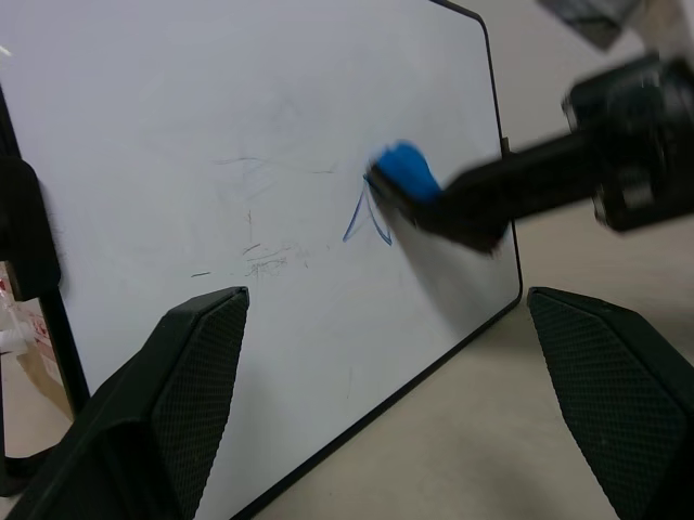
Measured from the camera, the farther of the spot at (185, 204) and the drawings seen at (364, 222) is the drawings seen at (364, 222).
Measured from the camera, the farther of the spot at (410, 73) and the spot at (269, 77) is the spot at (410, 73).
Measured from the camera, the farther of the spot at (101, 90) and the spot at (624, 470) is the spot at (101, 90).
Measured from the camera, the farther of the spot at (296, 412) and the spot at (377, 108) is the spot at (377, 108).
